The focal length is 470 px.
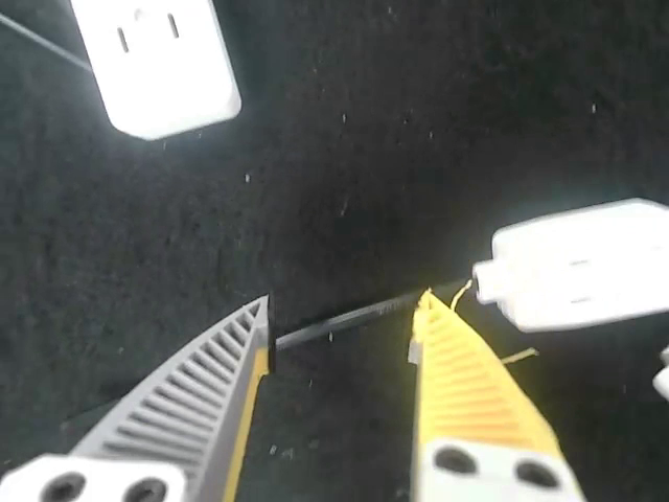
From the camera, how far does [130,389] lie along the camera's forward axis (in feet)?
0.496

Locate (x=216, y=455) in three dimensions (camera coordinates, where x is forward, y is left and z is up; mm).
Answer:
(81, 18, -36)

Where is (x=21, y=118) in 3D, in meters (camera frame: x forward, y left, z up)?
(0.131, 0.083, 0.035)

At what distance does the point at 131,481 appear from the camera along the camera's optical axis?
6.9 centimetres

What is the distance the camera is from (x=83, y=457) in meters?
0.075

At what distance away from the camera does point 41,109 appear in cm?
13.1

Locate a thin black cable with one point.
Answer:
[324, 326]

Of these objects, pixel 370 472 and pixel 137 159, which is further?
pixel 370 472

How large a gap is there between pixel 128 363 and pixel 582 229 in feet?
0.453

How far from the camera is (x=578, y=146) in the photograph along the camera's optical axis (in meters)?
0.145

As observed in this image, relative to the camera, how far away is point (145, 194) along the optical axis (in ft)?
0.452

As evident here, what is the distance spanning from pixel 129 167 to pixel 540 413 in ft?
0.508

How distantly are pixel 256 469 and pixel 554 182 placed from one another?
13.4 centimetres

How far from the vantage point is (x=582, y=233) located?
0.418ft

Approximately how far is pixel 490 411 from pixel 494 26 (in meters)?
0.106

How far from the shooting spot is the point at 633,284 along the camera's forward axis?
12.7 centimetres

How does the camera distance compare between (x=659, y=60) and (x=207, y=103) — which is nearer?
(x=207, y=103)

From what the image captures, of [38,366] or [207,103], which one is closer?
[207,103]
